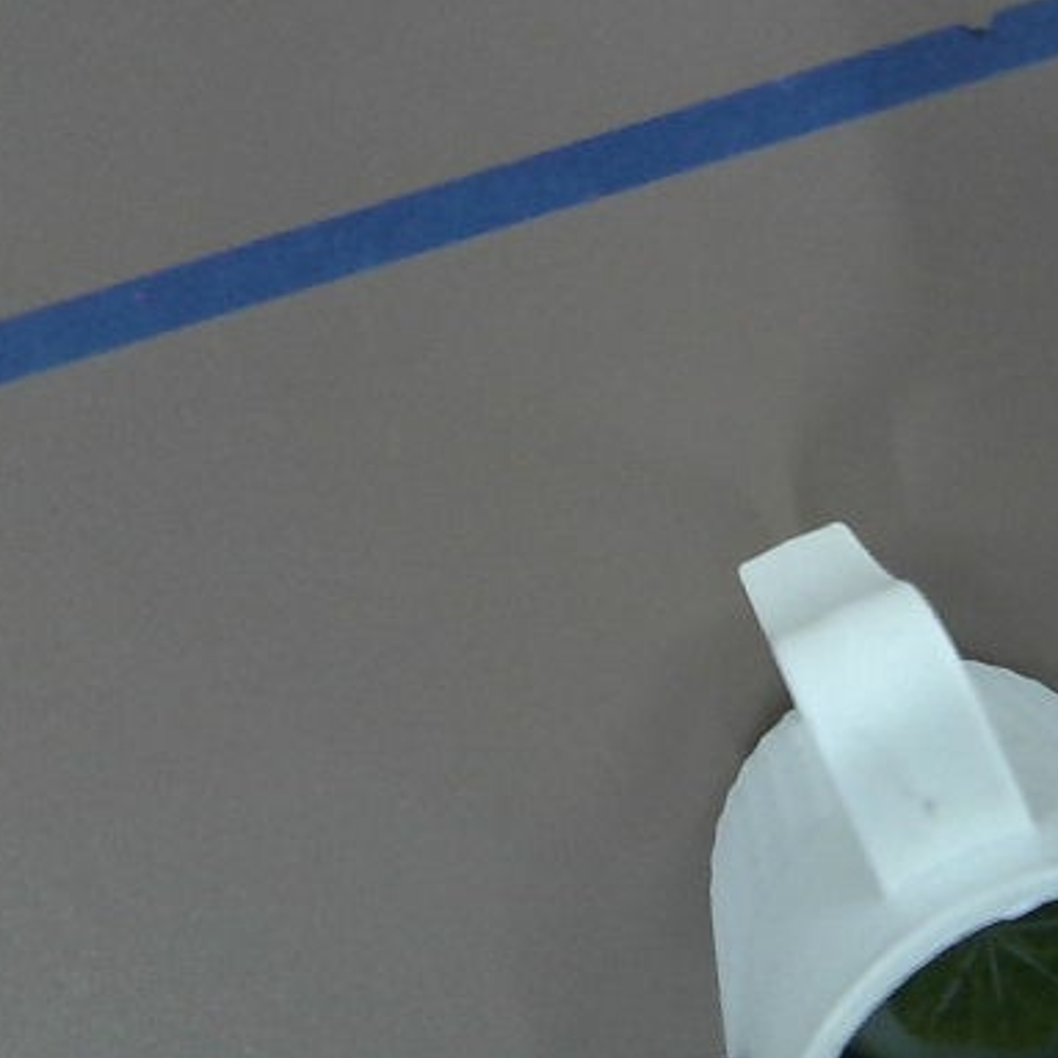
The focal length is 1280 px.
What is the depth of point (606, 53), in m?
0.21
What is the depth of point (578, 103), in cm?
21.3
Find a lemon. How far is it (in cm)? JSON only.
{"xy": [1001, 1009], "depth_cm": 21.0}
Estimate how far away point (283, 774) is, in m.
0.23
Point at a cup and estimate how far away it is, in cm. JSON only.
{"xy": [926, 799], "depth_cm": 14.6}
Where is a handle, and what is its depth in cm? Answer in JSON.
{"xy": [877, 678], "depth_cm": 14.8}
